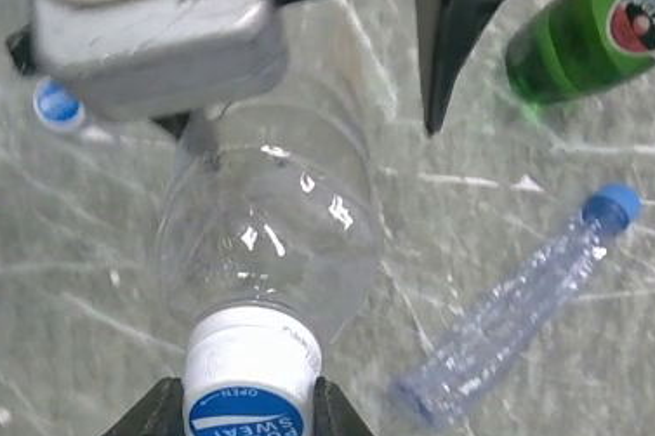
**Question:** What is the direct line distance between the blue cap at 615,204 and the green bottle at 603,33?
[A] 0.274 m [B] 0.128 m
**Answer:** B

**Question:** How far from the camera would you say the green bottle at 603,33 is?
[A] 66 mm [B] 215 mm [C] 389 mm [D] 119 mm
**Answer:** C

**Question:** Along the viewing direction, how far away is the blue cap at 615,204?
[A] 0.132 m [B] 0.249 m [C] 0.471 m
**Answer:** C

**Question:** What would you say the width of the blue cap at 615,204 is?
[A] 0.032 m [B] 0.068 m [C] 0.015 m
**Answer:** A

